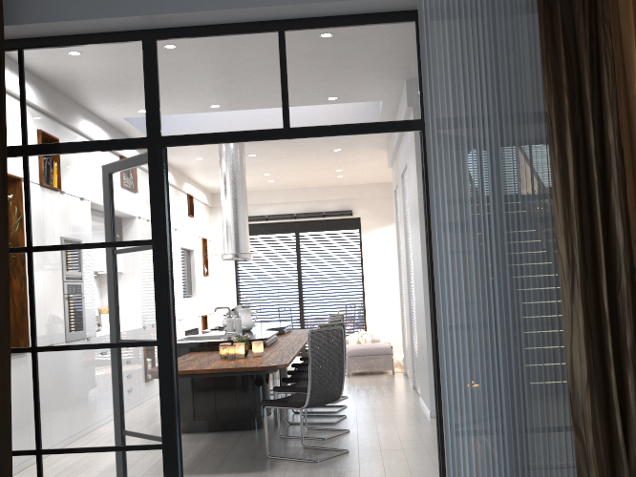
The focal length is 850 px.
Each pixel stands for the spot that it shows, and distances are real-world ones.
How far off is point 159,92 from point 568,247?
2149 mm

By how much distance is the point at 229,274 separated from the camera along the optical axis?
1686cm

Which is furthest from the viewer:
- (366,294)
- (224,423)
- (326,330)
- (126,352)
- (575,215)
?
(366,294)

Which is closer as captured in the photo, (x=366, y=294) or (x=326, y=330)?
(x=326, y=330)

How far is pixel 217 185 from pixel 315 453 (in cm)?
956

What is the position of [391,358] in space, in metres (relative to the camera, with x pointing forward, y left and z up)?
(12.46, -1.08, -1.77)

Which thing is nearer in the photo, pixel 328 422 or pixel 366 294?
pixel 328 422

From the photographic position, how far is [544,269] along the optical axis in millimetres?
3968

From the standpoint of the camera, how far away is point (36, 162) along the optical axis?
434cm

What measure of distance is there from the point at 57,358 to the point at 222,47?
70.7 inches

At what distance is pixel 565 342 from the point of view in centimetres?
375

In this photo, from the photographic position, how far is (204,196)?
52.7 feet

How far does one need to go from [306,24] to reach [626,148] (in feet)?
5.47

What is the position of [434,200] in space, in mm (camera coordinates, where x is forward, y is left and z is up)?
(3979, -542, 176)

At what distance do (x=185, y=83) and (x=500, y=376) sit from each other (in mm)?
2129

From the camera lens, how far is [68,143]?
14.2ft

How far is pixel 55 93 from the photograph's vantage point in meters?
4.36

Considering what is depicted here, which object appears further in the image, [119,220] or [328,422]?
[328,422]

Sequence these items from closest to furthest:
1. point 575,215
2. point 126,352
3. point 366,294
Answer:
1. point 575,215
2. point 126,352
3. point 366,294

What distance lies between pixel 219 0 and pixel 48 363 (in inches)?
79.1

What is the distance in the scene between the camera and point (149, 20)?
4.21 meters

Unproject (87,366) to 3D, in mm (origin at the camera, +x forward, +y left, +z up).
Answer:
(4270, 1175, -654)

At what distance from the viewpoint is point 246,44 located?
4.33m
